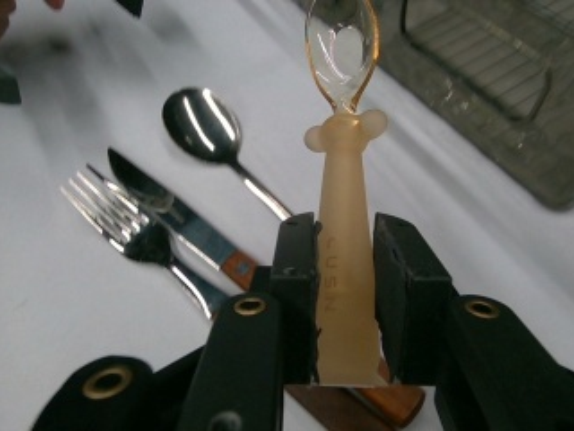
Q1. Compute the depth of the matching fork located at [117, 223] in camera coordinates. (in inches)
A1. 8.0

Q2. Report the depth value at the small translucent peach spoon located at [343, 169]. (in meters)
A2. 0.091

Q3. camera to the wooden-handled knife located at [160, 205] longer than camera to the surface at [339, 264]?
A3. Yes.

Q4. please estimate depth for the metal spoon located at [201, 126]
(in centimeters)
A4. 21.2

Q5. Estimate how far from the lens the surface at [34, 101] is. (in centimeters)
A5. 27.0

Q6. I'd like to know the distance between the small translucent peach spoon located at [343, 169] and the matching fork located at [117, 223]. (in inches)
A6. 5.9

